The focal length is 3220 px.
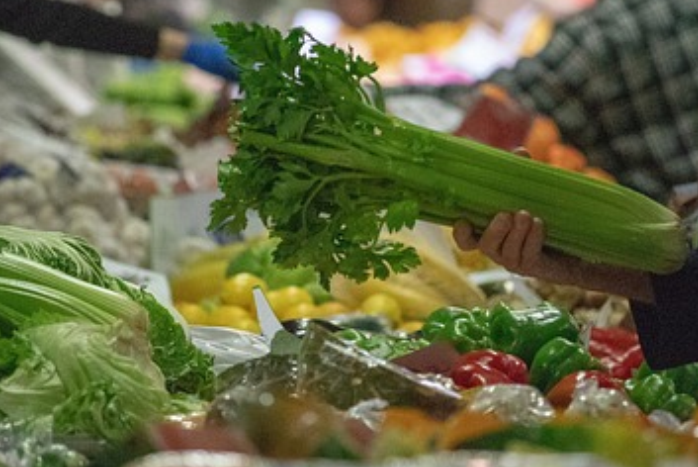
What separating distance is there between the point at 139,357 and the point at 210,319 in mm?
2374

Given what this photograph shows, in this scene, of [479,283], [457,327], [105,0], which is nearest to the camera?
[457,327]

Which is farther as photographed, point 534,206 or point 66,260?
point 66,260

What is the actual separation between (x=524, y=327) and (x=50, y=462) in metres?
2.22

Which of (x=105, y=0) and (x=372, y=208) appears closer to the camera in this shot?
(x=372, y=208)

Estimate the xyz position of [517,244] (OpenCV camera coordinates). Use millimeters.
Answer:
(311, 20, 5950)

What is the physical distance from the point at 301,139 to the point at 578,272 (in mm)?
622

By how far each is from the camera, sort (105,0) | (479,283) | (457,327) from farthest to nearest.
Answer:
(105,0) → (479,283) → (457,327)

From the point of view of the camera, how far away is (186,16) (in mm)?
21361

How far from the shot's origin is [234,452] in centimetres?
420

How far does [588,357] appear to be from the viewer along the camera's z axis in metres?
6.93

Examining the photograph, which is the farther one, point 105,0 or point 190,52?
point 105,0

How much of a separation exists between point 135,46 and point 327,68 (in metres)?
4.67

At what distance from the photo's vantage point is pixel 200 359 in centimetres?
695

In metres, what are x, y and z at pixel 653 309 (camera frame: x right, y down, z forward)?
(0.58, 0.15, 6.18)

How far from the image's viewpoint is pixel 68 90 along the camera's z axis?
15338 millimetres

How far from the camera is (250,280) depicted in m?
9.25

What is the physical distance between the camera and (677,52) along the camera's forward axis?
36.6 ft

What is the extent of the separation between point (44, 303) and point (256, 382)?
2.53 ft

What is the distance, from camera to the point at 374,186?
19.6ft

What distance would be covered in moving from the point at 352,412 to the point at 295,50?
920mm

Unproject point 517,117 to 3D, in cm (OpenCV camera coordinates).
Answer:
(54, -37, 1035)

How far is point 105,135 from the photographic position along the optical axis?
14.2 meters
